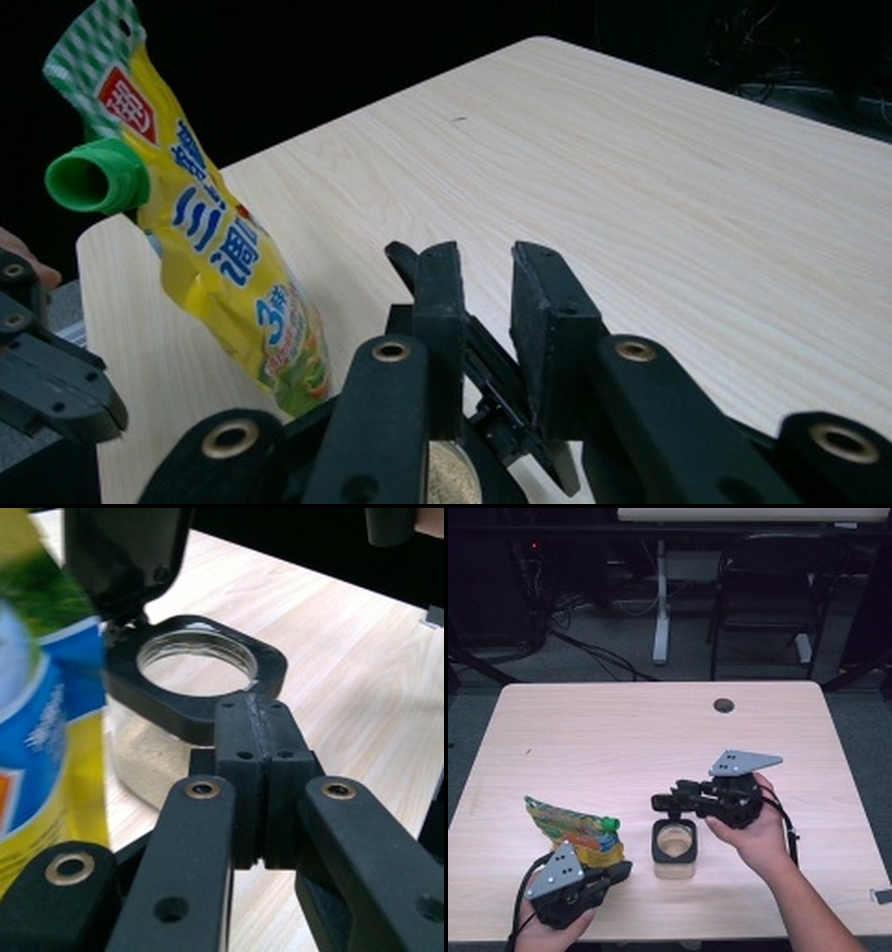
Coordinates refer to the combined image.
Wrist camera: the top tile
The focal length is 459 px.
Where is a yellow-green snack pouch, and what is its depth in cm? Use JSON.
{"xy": [225, 261], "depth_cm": 18.6}
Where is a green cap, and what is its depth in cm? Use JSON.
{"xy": [91, 177], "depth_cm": 12.9}
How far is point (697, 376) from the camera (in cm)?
25.4
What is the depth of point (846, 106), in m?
1.400
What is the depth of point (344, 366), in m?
0.289
